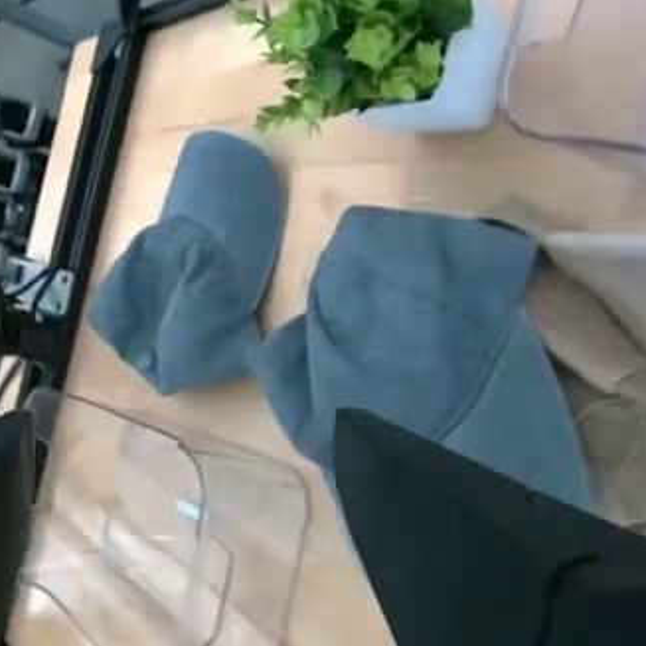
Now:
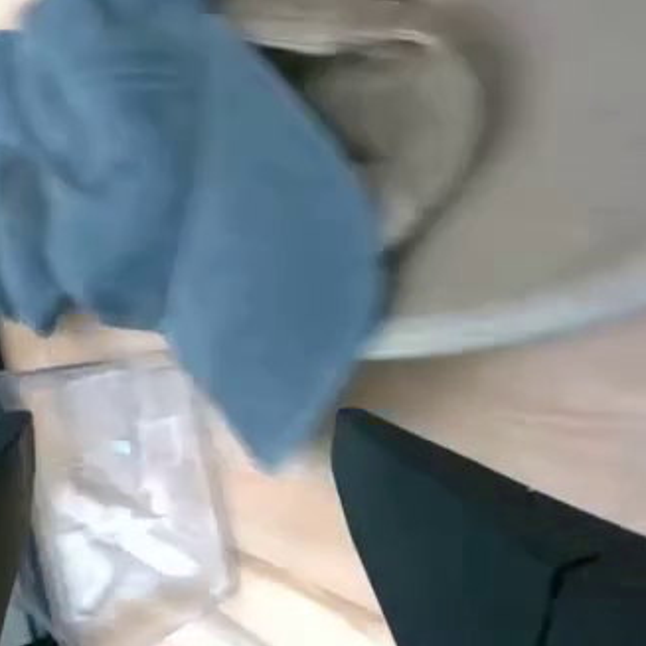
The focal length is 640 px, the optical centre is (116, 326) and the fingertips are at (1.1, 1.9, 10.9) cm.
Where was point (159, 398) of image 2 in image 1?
[265, 497]
